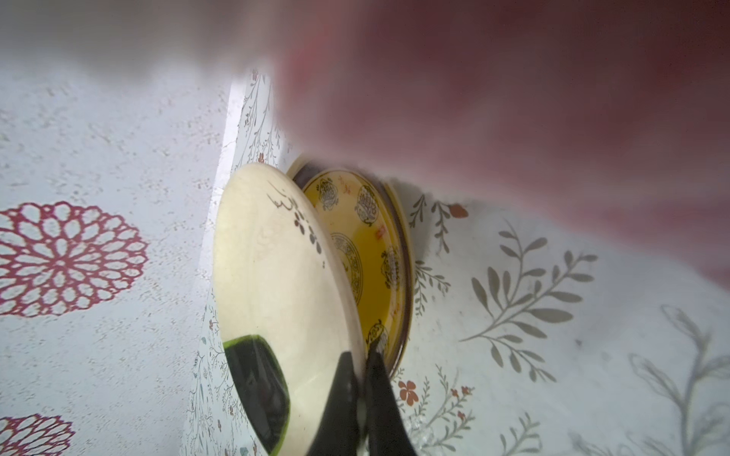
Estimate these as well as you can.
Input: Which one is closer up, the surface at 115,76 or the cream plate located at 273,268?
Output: the cream plate located at 273,268
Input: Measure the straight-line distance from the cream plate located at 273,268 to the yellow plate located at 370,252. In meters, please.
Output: 0.065m
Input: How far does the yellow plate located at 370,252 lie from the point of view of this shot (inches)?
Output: 6.2in
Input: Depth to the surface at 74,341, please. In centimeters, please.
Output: 38.7cm
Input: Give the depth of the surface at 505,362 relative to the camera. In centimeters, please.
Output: 11.8cm
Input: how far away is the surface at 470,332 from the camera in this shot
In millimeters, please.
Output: 129mm
